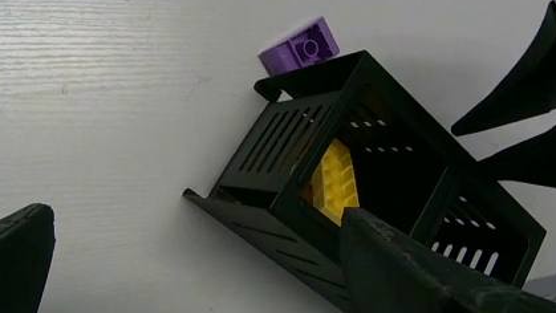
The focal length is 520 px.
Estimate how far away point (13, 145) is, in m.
0.337
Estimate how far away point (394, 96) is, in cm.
29.7
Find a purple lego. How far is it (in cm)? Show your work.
Pixel: (309, 47)
Edges: (265, 67), (331, 35)
Size in the image = √((331 − 265)² + (67 − 35)²) = 73 px
Physical size ≈ 5.8 cm
Distance = focal length × physical size / size in the image = 520 × 5.8 / 73 = 41.3 cm
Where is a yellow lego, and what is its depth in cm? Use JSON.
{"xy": [333, 192], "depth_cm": 31.4}
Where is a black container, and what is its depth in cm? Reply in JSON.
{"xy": [418, 181], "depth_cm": 32.4}
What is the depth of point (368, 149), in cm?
36.1
